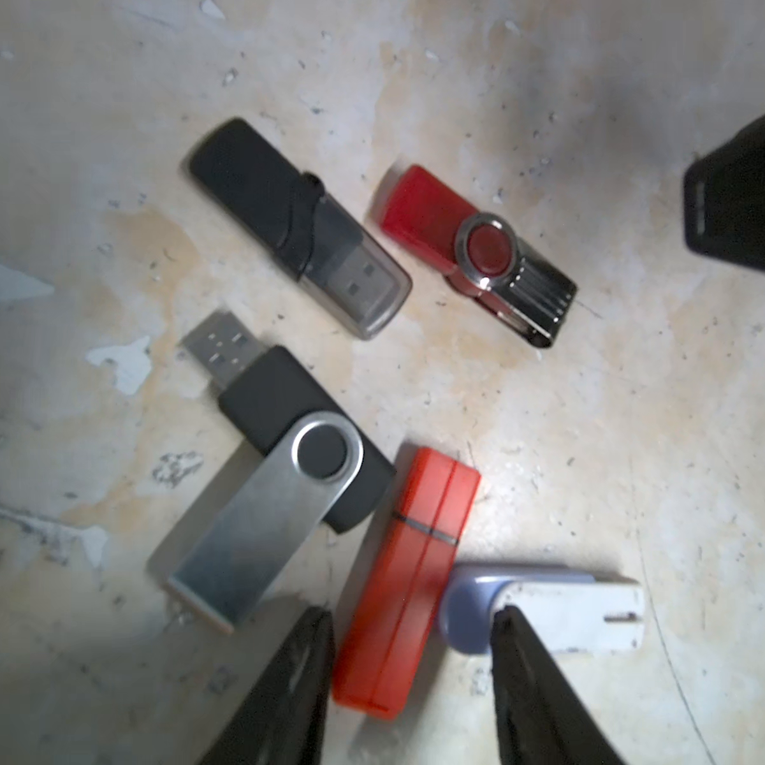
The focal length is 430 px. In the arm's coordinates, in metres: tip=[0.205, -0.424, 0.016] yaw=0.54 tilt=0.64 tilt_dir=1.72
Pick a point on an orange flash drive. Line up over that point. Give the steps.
Orange flash drive: at (408, 582)
Where the gripper would land: (422, 625)
Gap right in the image ≈ -0.004 m
Gap up in the image ≈ 0.011 m
Image right, in the arm's axes = (cos(yaw), sin(yaw)) = (cos(0.54), sin(0.54)) = (0.858, 0.514)
Image up, in the arm's axes = (-sin(yaw), cos(yaw)) = (-0.514, 0.858)
Move = gap right * image right + gap up * image up = -0.004 * (0.858, 0.514) + 0.011 * (-0.514, 0.858) = (-0.009, 0.007) m
New position = tip + move = (0.205, -0.424) + (-0.009, 0.007) = (0.196, -0.417) m
Distance to move = sqrt((-0.009)^2 + 0.007^2) = 0.011 m
Lined up before moving (within 0.02 m)? 0.011 < 0.02, so yes
